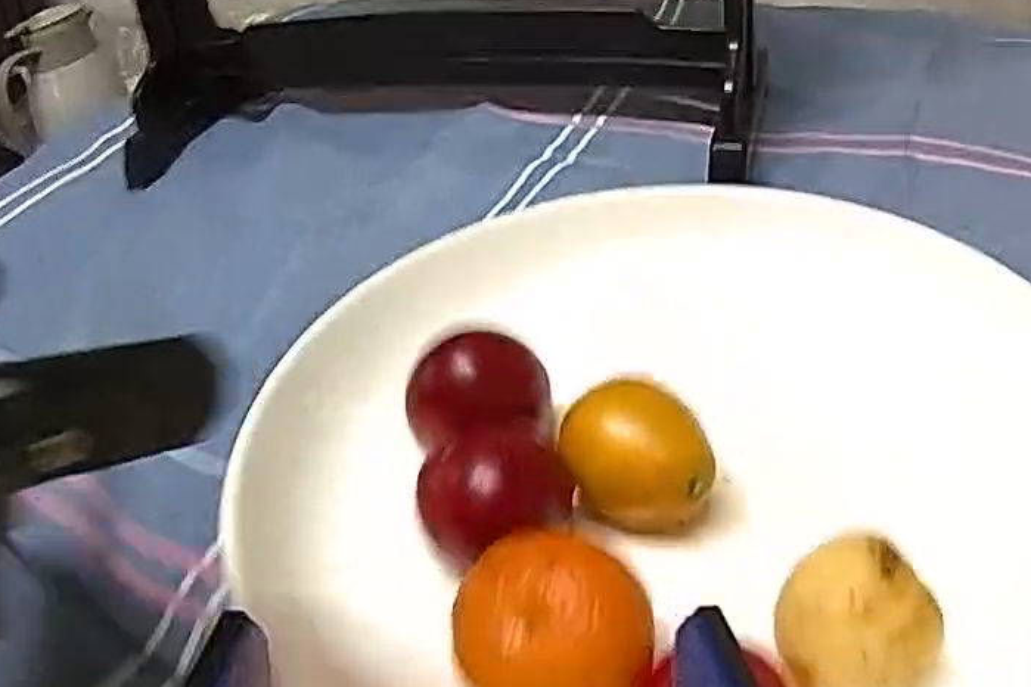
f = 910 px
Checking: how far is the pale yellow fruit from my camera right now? 17.0 cm
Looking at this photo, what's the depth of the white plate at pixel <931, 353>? 26.6 cm
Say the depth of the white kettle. 93.5 cm
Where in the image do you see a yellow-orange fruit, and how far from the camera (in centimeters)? <636, 453>, 22.0 cm
